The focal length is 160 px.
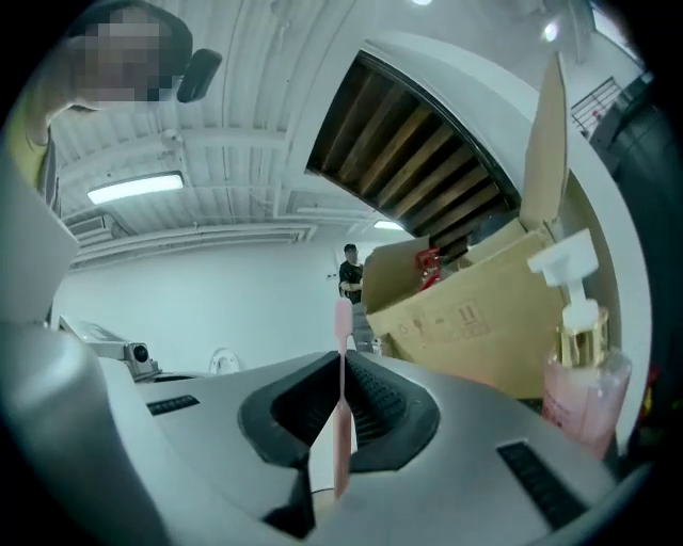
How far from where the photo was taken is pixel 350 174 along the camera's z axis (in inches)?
67.98

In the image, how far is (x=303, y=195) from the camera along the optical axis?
2238 millimetres

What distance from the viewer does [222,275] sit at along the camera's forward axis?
82.86 inches

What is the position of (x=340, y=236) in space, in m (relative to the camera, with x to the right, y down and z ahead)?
(-0.032, -0.719, 3.301)

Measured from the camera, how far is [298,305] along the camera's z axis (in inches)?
96.60

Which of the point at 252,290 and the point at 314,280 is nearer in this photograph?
the point at 252,290

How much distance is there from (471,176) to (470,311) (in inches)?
76.57

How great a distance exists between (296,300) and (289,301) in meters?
0.102

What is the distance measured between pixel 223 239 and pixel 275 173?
128.5 centimetres

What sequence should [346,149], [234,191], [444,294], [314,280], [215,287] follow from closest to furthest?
[444,294] < [346,149] < [234,191] < [215,287] < [314,280]

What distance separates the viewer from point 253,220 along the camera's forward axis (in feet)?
7.972

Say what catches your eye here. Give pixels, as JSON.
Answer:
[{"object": "pink toothbrush", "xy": [342, 406]}]

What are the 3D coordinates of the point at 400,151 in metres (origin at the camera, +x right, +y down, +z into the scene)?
(0.585, -1.198, 1.361)

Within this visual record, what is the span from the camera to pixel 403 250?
622 mm

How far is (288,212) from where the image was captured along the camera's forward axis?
7.467 feet

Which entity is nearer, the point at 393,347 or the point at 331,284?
the point at 393,347

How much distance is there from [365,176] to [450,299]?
6.275 feet

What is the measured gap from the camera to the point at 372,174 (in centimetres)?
166.5
